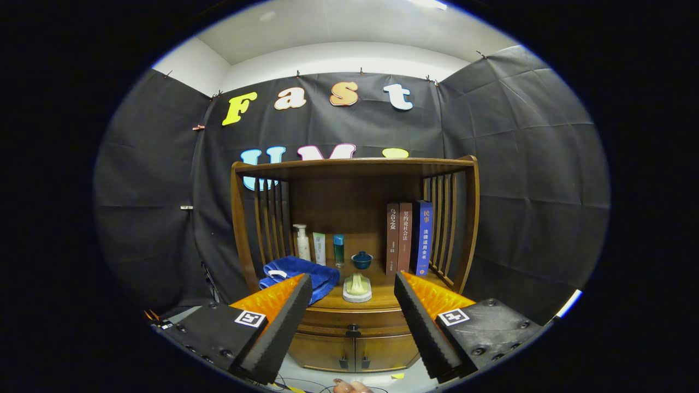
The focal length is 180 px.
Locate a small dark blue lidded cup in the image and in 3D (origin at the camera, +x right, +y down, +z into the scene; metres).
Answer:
[361, 260], at (0.027, 0.218, 0.576)

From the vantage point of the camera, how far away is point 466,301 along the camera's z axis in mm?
76

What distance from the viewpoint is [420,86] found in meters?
1.071

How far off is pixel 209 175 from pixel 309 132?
0.822 m

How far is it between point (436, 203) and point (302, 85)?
4.361 ft

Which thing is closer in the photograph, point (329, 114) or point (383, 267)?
point (383, 267)

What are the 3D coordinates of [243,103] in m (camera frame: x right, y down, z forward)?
(-0.869, -0.911, 0.990)

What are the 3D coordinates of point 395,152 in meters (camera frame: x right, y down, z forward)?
(0.264, -0.379, 1.078)

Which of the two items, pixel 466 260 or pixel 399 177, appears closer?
pixel 466 260

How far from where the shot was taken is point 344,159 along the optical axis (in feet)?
1.127

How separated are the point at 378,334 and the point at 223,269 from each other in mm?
1278

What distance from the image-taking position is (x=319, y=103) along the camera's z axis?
41.36 inches

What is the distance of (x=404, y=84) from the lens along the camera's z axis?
1.072 m

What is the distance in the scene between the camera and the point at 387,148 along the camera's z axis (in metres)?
1.078

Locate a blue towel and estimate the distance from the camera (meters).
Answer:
[323, 276], 0.437 meters

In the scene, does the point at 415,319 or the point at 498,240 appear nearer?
the point at 415,319

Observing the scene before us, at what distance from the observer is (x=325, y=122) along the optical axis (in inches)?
41.64

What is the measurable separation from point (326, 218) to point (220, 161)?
3.241 ft

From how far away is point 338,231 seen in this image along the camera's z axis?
0.704 metres

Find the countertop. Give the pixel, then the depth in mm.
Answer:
(382, 297), 405 mm
